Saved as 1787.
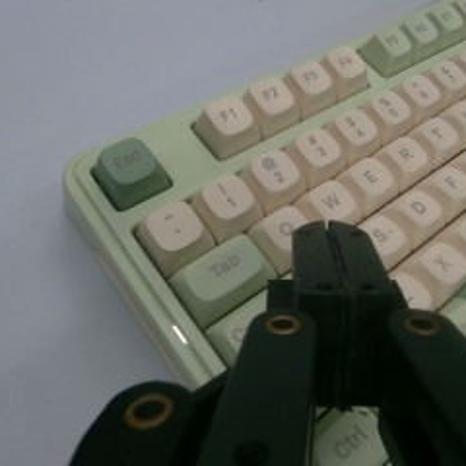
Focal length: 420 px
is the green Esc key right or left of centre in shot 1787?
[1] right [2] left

[2] left

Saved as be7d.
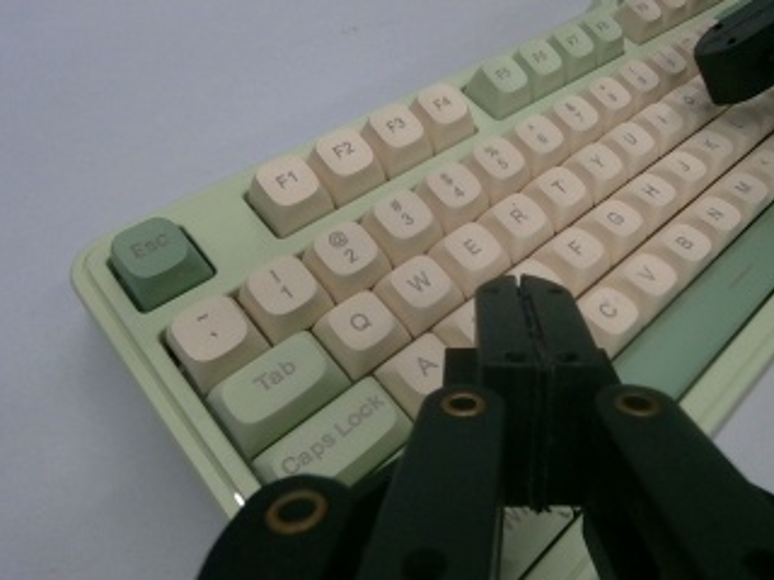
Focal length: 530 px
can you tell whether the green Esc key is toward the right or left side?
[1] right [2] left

[2] left

